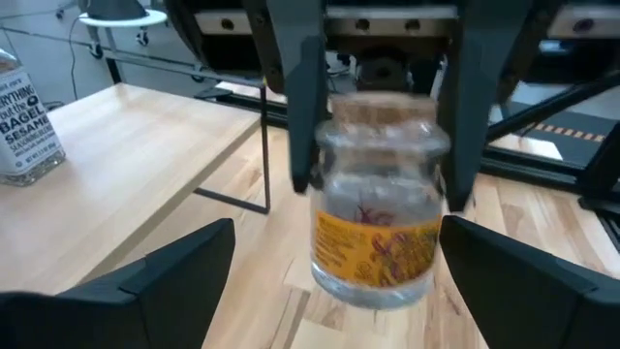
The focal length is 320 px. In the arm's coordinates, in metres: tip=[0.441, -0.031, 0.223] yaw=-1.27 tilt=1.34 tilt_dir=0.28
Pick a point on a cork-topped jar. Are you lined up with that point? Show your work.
Cork-topped jar: pixel (382, 140)
Spot straight below the gripper: (341, 232)
Offset right in the image ~ 0.004 m
Offset up in the image ~ -0.012 m (measured in the arm's xy plane; from this camera angle, the point appears above the landing spot)
Image right, in the arm's axes = (cos(yaw), sin(yaw)) = (cos(-1.27), sin(-1.27)) = (0.296, -0.955)
Image up, in the arm's axes = (-sin(yaw), cos(yaw)) = (0.955, 0.296)
Move = offset right * image right + offset up * image up = 0.004 * (0.296, -0.955) + (-0.012) * (0.955, 0.296) = (-0.010, -0.007) m
New position = tip + move = (0.441, -0.031) + (-0.010, -0.007) = (0.431, -0.038) m
Length of the move = sqrt((-0.010)**2 + (-0.007)**2) = 0.012 m
Lined up (within 0.02 m)? 0.012 < 0.02, so yes
